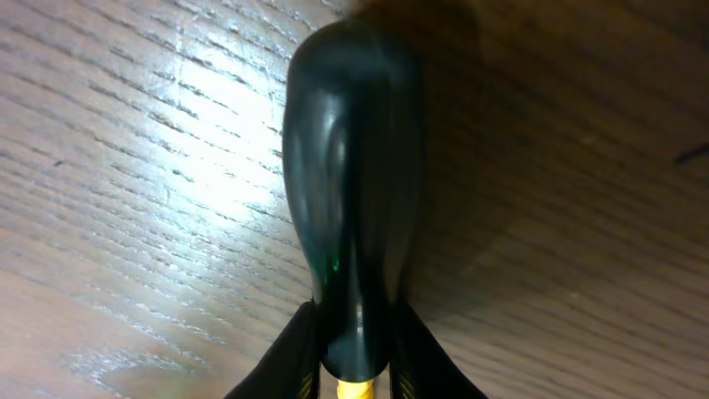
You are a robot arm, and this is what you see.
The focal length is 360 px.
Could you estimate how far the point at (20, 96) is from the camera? Approx. 7.4 centimetres
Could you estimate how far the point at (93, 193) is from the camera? Approx. 8.5 centimetres
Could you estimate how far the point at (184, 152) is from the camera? Approx. 7.5 centimetres
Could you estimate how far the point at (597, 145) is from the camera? Approx. 6.3 centimetres
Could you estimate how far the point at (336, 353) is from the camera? Approx. 8.0 centimetres
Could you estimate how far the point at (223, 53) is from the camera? Approx. 6.3 centimetres
